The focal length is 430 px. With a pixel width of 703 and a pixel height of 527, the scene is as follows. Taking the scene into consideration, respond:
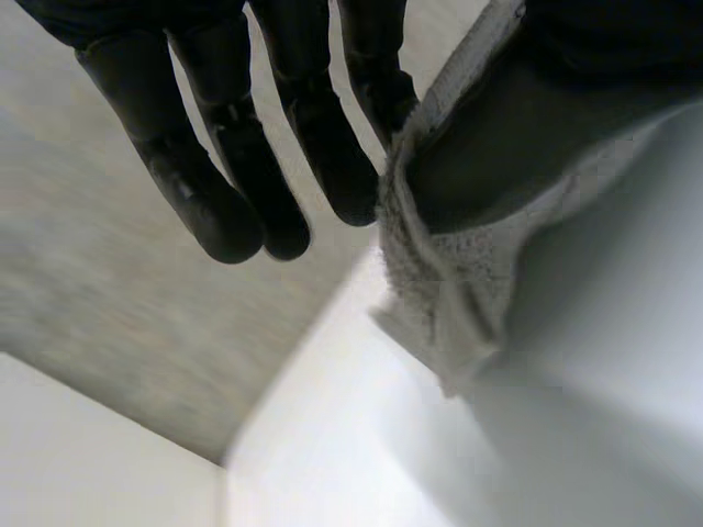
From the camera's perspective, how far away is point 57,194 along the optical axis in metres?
0.544

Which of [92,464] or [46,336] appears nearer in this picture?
[92,464]

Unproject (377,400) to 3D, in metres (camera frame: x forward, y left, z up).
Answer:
(0.390, -0.022, -0.121)

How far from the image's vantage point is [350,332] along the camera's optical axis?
1.763 ft

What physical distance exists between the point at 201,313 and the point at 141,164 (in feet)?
0.715

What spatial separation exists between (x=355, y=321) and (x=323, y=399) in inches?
4.24

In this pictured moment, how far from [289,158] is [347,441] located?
40.9cm

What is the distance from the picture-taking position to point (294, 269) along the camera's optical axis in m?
0.647

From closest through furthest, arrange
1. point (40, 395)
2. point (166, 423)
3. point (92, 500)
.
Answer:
point (92, 500) → point (40, 395) → point (166, 423)

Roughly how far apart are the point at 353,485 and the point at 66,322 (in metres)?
0.448

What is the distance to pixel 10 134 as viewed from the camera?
523 mm

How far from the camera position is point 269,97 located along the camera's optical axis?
61.5 centimetres

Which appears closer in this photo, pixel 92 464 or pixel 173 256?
pixel 92 464

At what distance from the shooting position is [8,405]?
477 millimetres

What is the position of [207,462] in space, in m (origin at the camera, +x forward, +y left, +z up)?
(0.608, 0.206, -0.278)

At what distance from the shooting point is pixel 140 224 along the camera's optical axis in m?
0.577

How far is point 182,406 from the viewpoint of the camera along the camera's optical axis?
616mm
